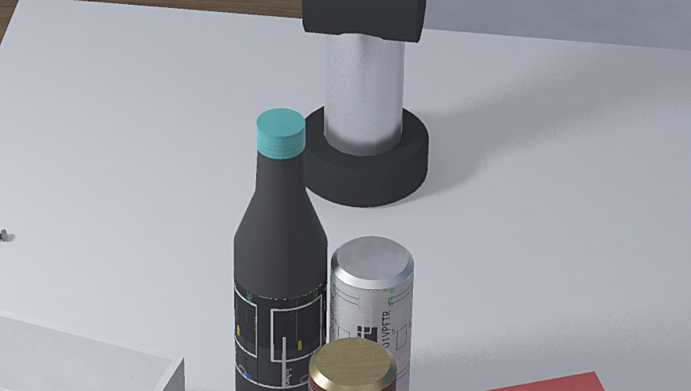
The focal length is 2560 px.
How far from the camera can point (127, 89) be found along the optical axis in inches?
78.80

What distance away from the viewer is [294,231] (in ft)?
5.24

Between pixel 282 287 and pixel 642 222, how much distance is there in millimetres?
371

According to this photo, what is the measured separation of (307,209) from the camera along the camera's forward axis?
1.60 metres

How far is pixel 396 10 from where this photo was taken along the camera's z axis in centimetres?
178.7

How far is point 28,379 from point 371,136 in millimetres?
328

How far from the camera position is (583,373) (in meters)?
1.69

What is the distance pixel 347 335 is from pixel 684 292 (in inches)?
11.83

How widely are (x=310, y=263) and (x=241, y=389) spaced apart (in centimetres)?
12.1

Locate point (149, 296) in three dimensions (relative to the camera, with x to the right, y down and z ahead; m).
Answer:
(-0.138, 0.071, 1.800)

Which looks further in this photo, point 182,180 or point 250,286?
point 182,180

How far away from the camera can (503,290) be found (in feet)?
5.94

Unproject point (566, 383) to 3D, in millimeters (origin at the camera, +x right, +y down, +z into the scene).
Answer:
(145, 123, 1682)

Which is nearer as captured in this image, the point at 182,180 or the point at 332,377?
the point at 332,377

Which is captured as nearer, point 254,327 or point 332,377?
point 332,377

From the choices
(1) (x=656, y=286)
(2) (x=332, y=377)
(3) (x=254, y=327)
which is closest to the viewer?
(2) (x=332, y=377)

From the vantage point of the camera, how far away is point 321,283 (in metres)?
1.63

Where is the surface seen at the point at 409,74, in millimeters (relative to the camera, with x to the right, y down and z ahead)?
(51, -96, 2024)

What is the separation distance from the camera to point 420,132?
190.2cm

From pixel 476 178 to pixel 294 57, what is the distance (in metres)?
0.21

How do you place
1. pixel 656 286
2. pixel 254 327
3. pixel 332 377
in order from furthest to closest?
pixel 656 286 → pixel 254 327 → pixel 332 377

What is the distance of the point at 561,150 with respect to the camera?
76.63 inches

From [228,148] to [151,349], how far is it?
32.3 cm
